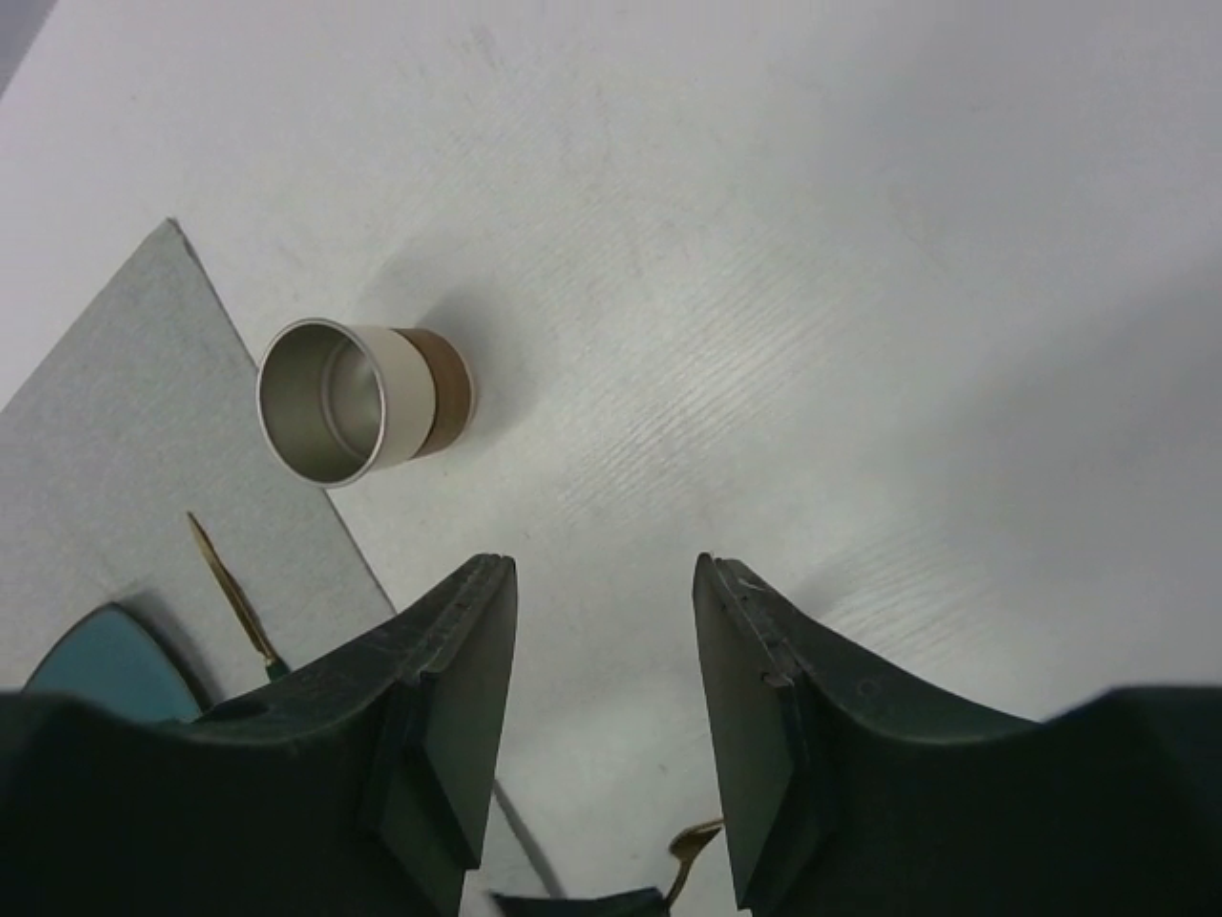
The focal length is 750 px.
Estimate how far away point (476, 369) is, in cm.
40.2
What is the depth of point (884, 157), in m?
0.310
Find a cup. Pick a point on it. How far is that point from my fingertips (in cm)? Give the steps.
Where the fingertips would meet: at (592, 550), depth ≈ 14.9 cm
Cup: at (358, 400), depth ≈ 40.4 cm
Ahead = object depth − fingertip depth = 40.4 − 14.9 = 25.5 cm
Right of the fingertips ≈ -13.1 cm
Down from the fingertips ≈ -4.9 cm
Straight-line distance = √(ahead² + right² + down²) = √(25.5² + (-13.1)² + (-4.9)²) = 29.1 cm
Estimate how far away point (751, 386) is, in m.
0.346
